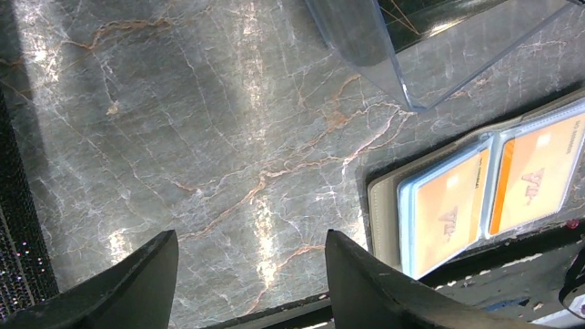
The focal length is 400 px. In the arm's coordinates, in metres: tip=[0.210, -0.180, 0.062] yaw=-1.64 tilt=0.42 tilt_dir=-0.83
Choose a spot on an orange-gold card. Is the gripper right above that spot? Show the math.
Orange-gold card: pixel (540, 153)
Going straight down, the gripper lands at: (218, 168)
Offset right in the picture: about 0.202 m
Offset up in the picture: about -0.017 m, after correcting for the viewing angle (in raw pixels, the point is above the landing spot)
Picture right, in the arm's axes = (cos(yaw), sin(yaw)) = (cos(-1.64), sin(-1.64)) = (-0.069, -0.998)
Picture up, in the arm's axes = (-sin(yaw), cos(yaw)) = (0.998, -0.069)
Move = offset right * picture right + offset up * picture up = 0.202 * (-0.069, -0.998) + (-0.017) * (0.998, -0.069) = (-0.031, -0.200) m
New position = tip + move = (0.210, -0.180) + (-0.031, -0.200) = (0.179, -0.380) m
Distance to move = sqrt((-0.031)^2 + (-0.200)^2) = 0.202 m
Lined up (within 0.02 m)? 0.202 >= 0.02, so no
